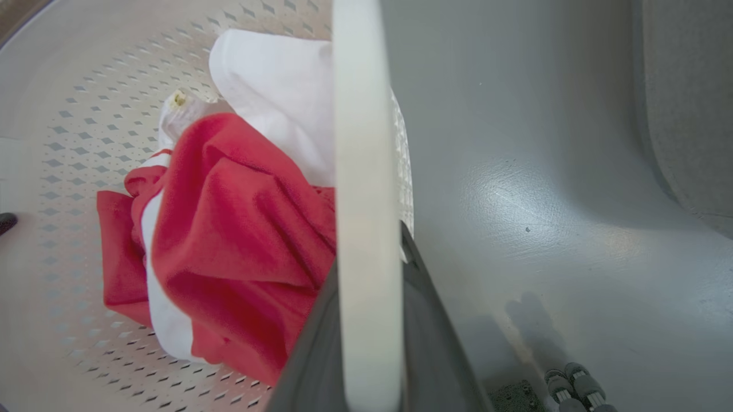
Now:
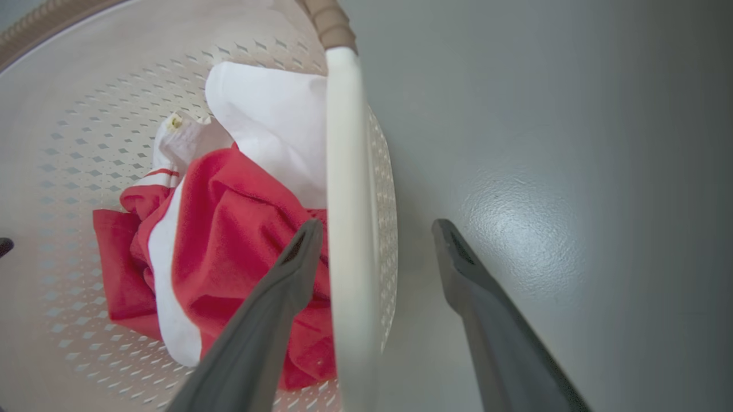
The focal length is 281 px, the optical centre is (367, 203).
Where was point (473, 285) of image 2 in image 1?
on the gripper
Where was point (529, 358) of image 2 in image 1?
on the gripper
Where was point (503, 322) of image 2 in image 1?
on the gripper
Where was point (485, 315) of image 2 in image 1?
on the gripper
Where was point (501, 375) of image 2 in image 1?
on the gripper
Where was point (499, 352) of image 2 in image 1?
on the gripper
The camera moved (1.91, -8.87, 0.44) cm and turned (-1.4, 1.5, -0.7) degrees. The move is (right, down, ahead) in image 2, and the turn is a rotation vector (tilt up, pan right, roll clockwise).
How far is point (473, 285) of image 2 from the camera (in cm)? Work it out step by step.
Same point in image 1: it moves with the camera, so can't triangulate
Estimated depth ~ 7.6 cm
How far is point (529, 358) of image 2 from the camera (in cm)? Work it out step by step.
Same point in image 1: it moves with the camera, so can't triangulate
Estimated depth ~ 5.7 cm
